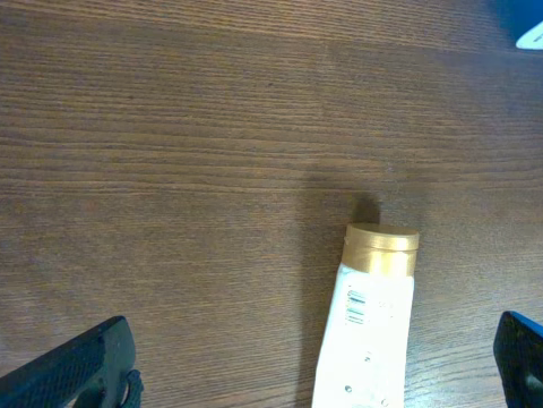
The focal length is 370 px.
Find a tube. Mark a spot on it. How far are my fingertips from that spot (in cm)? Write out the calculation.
Where the fingertips would meet: at (313, 334), depth ≈ 9.5 cm
Tube: at (362, 358), depth ≈ 23.7 cm
Ahead = object depth − fingertip depth = 23.7 − 9.5 = 14.2 cm
Right of the fingertips ≈ 3.0 cm
Down from the fingertips ≈ 6.6 cm
Straight-line distance = √(ahead² + right² + down²) = √(14.2² + 3.0² + 6.6²) = 15.9 cm
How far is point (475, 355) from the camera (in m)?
0.30
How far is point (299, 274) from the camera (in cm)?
25.9
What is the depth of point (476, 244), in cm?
29.6
